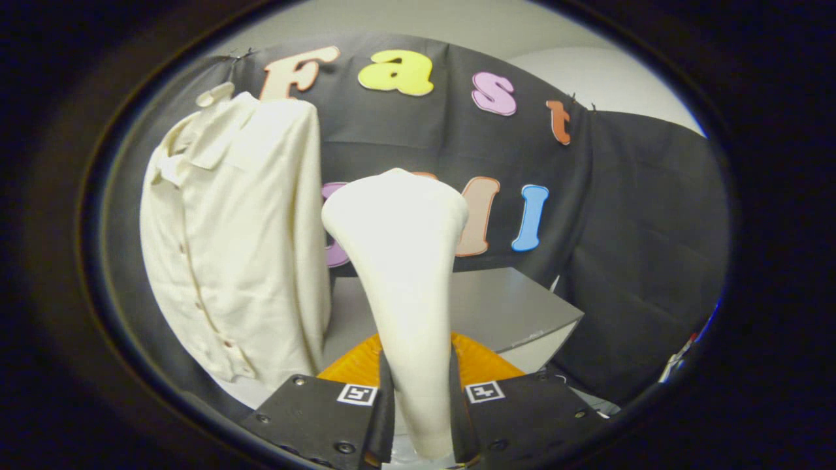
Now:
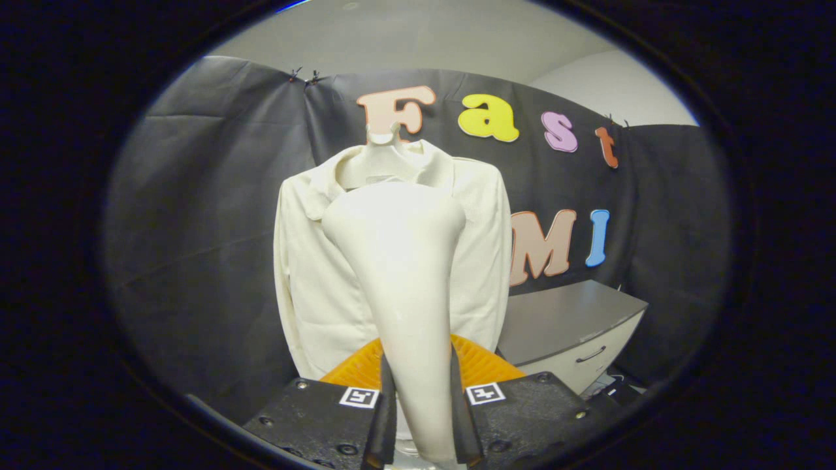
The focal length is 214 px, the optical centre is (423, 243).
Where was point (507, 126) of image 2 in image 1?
[419, 80]
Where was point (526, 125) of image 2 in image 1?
[448, 81]
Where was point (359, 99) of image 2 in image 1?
[268, 65]
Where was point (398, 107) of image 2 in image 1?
[298, 67]
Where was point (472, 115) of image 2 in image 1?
[377, 69]
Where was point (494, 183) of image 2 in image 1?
[289, 125]
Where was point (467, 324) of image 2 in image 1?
[252, 306]
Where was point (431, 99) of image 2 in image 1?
[333, 56]
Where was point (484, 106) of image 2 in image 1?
[397, 60]
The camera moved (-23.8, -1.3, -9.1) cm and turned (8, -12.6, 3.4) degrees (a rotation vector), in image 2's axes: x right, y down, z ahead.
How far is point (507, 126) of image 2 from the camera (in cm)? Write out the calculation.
Same point in image 1: (419, 80)
Lens distortion: too large to triangulate
Estimated depth ≈ 61.9 cm
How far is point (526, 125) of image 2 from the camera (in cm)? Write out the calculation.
Same point in image 1: (448, 81)
Lens distortion: too large to triangulate
Estimated depth ≈ 62.1 cm
